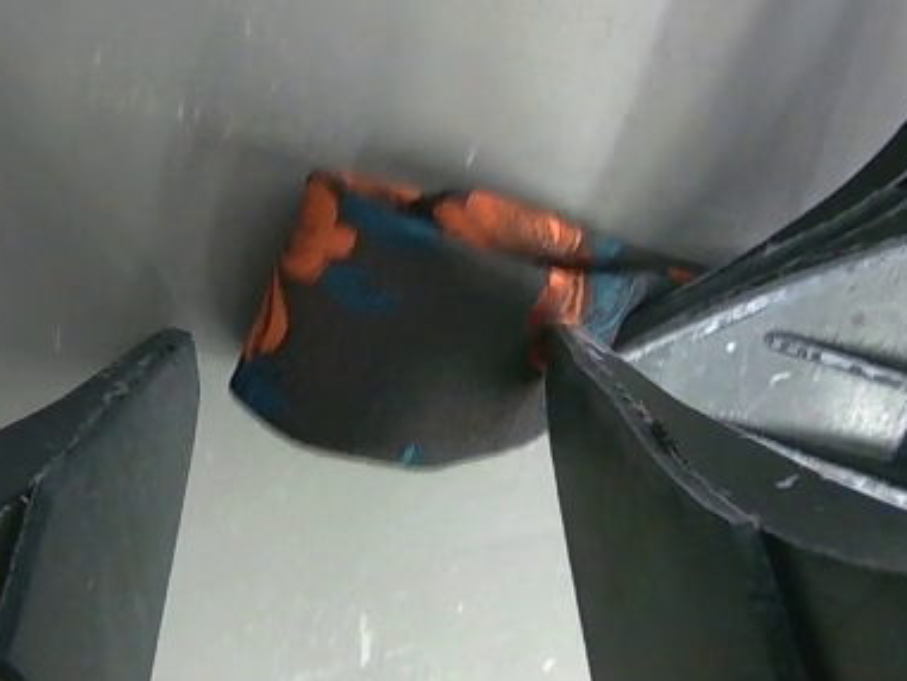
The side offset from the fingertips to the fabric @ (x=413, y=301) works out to 7 millimetres right.
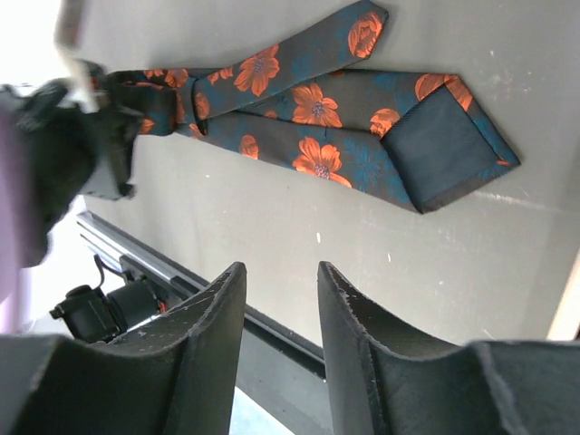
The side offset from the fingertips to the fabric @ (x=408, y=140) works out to 73 millimetres right.
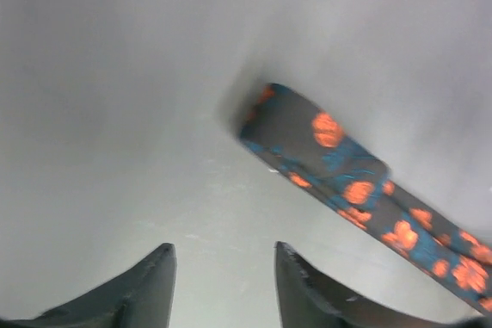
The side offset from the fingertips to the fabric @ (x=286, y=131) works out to 35 millimetres right.
